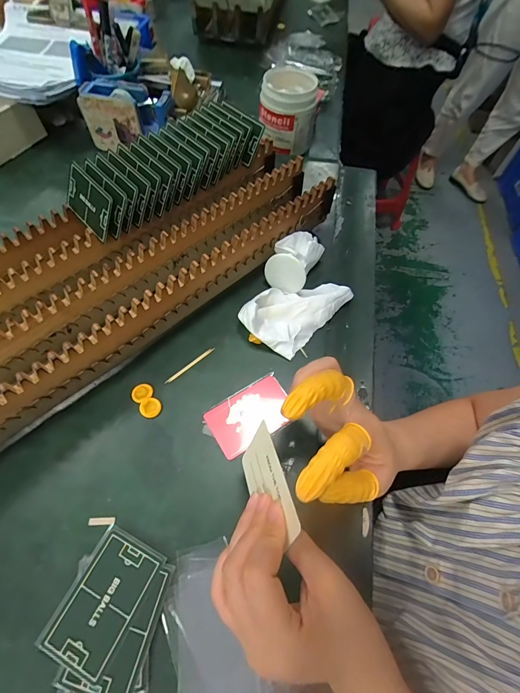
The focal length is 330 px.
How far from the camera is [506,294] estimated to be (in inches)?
55.51

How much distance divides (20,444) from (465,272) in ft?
5.42

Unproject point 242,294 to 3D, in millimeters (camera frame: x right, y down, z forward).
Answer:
(-22, -65, 413)

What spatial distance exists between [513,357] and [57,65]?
5.221 ft

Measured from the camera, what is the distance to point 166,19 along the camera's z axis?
92.3cm

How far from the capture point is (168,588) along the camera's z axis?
0.891 ft

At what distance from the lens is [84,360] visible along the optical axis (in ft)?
1.01

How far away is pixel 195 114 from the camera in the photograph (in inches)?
16.22

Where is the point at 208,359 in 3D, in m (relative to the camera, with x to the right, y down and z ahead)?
(-0.059, 0.015, 0.374)

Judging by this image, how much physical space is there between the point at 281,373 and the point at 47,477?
0.25 metres

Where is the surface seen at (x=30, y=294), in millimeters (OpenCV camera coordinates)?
(-239, -54, 344)

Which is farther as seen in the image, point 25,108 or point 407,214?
point 407,214

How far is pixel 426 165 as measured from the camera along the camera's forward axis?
62.58 inches

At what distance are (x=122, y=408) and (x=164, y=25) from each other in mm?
1154

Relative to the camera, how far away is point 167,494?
0.31 metres

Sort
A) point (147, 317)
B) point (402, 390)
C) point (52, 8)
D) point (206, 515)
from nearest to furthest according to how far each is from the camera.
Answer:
point (206, 515), point (147, 317), point (52, 8), point (402, 390)

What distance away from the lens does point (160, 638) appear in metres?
0.26

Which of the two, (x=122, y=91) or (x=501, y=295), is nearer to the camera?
(x=122, y=91)

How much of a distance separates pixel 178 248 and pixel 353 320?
231 mm

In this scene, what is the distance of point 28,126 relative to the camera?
0.51m

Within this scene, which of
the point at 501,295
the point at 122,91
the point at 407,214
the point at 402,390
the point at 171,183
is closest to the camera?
the point at 171,183

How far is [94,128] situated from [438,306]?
1331mm

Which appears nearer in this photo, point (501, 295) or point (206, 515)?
point (206, 515)
